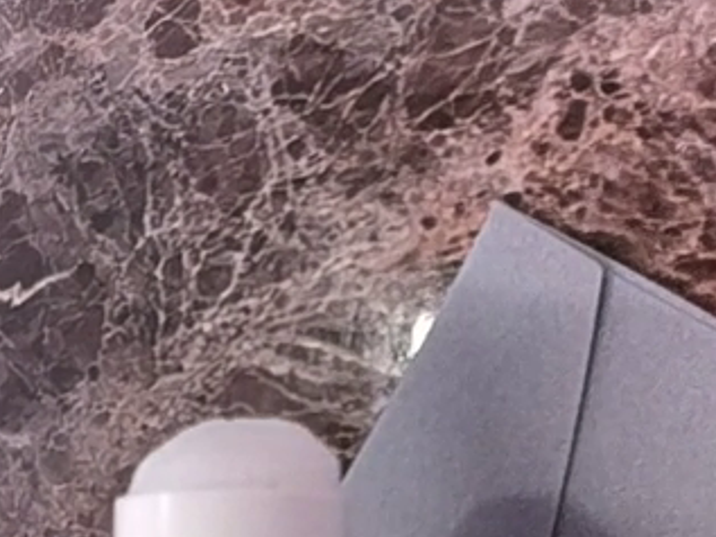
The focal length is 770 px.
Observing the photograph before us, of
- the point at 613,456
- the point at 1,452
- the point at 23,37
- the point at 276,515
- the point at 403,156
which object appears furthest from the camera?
the point at 23,37

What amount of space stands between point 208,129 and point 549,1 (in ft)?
0.208

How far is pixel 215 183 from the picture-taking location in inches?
5.16

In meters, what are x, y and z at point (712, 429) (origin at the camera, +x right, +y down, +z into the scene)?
(0.040, 0.017, 0.079)

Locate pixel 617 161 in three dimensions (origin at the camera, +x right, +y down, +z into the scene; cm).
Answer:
(3.3, -1.4, 9.3)

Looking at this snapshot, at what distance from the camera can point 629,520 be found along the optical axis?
0.082m

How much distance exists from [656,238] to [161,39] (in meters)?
0.106

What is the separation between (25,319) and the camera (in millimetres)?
155

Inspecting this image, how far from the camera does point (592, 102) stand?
97 mm

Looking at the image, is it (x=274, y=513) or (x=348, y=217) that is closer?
(x=274, y=513)

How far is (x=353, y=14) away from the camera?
0.403ft

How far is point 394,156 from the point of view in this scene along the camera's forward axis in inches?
4.41

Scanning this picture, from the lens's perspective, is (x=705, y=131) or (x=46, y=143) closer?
(x=705, y=131)

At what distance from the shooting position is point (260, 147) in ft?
0.417

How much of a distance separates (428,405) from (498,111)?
4.1 centimetres

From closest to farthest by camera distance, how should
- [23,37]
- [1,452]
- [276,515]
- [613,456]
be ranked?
1. [276,515]
2. [613,456]
3. [1,452]
4. [23,37]

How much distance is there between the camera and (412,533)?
0.096 m

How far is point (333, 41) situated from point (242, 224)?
0.110 ft

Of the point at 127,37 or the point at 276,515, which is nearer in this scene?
the point at 276,515

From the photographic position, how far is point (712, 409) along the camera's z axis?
0.080 metres

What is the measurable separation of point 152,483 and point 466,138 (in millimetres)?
64

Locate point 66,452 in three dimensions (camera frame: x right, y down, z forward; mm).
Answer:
(-55, 35, 137)
